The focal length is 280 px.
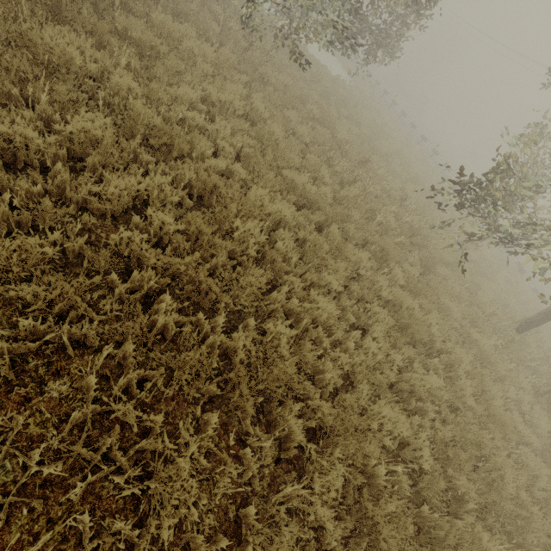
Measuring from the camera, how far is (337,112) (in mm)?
13492

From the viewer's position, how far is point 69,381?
96.3 inches

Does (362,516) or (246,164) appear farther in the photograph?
(246,164)

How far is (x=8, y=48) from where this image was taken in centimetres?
387

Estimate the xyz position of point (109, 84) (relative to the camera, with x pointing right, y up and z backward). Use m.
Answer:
(-2.78, 3.19, -4.61)

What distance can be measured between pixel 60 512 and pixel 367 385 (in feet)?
11.5

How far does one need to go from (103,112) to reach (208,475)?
5.44m

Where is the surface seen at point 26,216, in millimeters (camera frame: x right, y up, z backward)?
(-2444, 578, -2701)

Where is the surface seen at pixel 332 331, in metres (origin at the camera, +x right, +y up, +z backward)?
(1.01, -0.99, -4.85)

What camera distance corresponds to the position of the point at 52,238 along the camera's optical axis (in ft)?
8.32

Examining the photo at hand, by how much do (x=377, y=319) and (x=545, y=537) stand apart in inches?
153

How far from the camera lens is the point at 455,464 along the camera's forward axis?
4.24m

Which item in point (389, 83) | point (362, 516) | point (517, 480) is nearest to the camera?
point (362, 516)

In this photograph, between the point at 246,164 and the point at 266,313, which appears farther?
the point at 246,164

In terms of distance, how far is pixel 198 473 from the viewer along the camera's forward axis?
2.63 meters

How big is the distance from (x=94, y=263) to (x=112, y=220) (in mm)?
895

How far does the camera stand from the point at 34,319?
2541mm

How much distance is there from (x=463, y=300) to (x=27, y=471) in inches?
415

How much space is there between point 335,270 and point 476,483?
3.93m

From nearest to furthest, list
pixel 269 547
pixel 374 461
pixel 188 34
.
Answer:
1. pixel 269 547
2. pixel 374 461
3. pixel 188 34

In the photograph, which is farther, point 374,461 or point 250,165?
point 250,165

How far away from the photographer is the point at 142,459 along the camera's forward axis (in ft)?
8.02
